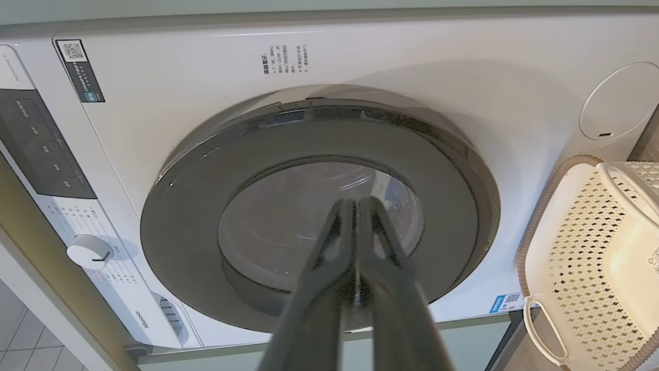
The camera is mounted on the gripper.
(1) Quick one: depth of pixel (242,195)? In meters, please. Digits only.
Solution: 0.489
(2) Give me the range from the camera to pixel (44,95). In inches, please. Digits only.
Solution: 14.4
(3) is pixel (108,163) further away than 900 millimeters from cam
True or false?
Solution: false
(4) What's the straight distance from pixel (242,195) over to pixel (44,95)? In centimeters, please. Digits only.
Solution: 22.2
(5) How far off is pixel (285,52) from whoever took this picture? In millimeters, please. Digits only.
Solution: 361
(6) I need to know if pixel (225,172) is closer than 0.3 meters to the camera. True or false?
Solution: false
